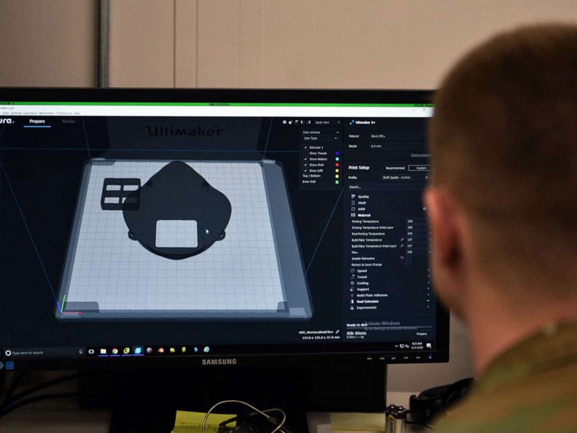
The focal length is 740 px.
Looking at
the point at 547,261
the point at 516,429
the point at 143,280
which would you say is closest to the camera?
the point at 516,429

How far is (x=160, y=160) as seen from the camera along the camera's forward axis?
3.81ft

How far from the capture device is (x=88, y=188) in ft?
3.78

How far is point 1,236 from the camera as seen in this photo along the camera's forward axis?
114 cm

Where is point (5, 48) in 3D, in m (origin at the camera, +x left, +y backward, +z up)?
(0.52, -1.37, 0.31)

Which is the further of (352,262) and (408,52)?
(408,52)

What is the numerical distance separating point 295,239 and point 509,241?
70 cm

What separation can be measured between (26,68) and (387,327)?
0.81 m

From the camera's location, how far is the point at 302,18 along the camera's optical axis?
141cm

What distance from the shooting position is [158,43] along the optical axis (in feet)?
4.59

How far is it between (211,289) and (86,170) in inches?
10.6

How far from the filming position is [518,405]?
42 centimetres

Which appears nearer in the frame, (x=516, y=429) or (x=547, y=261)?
(x=516, y=429)

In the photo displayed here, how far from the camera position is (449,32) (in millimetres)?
1438

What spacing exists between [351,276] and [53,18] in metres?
0.73

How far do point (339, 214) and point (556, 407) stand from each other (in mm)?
791

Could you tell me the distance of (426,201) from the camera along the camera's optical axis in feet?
1.93

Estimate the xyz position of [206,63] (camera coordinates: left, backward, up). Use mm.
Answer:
(156, -1407, 290)

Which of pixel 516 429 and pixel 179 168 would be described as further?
pixel 179 168

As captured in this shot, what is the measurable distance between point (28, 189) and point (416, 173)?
0.61 m

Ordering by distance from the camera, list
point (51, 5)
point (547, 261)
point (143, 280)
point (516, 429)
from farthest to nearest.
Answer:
point (51, 5), point (143, 280), point (547, 261), point (516, 429)

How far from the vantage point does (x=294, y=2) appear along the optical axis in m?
1.41

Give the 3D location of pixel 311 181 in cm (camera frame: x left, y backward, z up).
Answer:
(-4, -118, 6)
